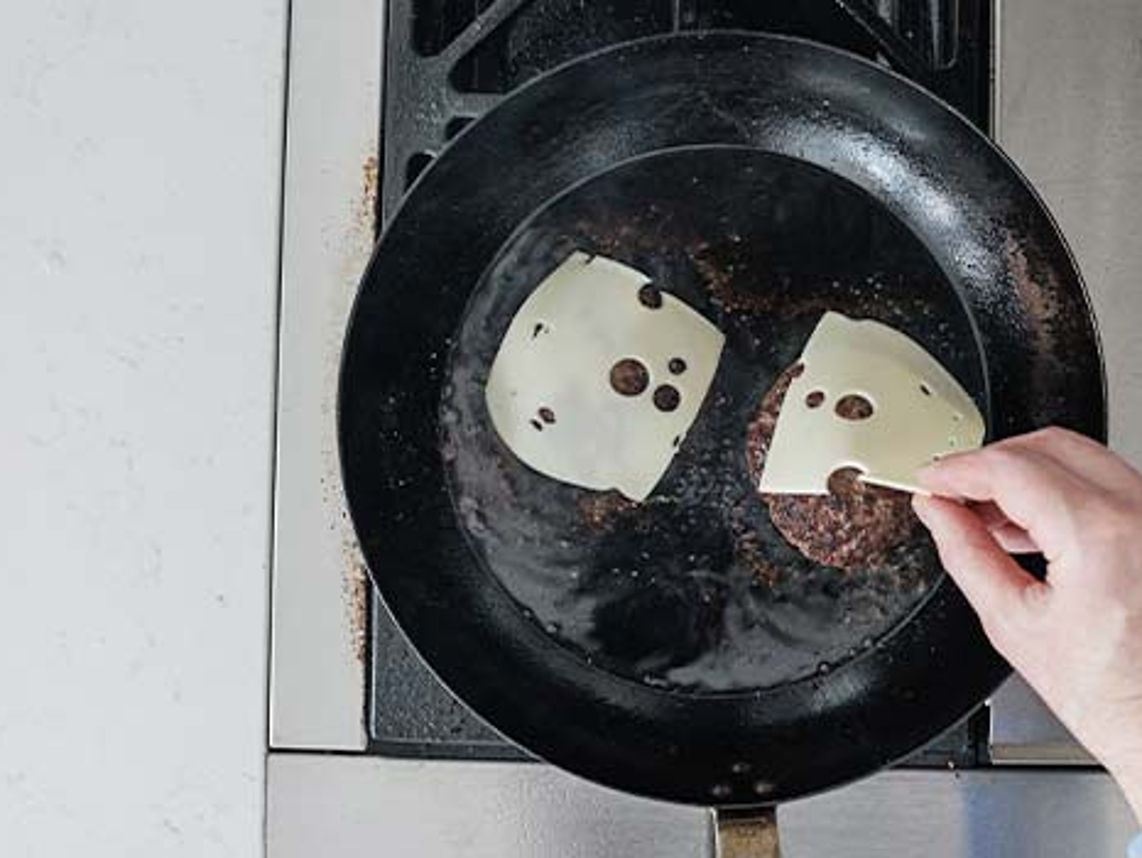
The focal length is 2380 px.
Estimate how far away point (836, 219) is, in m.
0.963
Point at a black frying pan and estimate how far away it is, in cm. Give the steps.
Location: (699, 555)
Edges: (589, 775), (809, 47)
Size in pixels = √((809 - 589)² + (775 - 47)²) = 761 px
Actual size ≈ 30.6 cm
Distance = focal length × actual size / size in pixels = 2380 × 30.6 / 761 = 95.7 cm
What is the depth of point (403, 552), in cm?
94.8
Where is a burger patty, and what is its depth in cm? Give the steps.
Location: (831, 513)
Edges: (751, 422), (883, 560)
Size in pixels = √((883 - 751)² + (560 - 422)²) = 191 px
Actual size ≈ 7.7 cm
Distance = focal length × actual size / size in pixels = 2380 × 7.7 / 191 = 95.9 cm
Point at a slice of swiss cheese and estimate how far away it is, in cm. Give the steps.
Location: (582, 383)
Edges: (562, 481), (640, 273)
Size in pixels = √((640 - 562)² + (481 - 273)²) = 222 px
Actual size ≈ 8.9 cm
Distance = focal length × actual size / size in pixels = 2380 × 8.9 / 222 = 95.4 cm
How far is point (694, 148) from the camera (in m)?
0.961
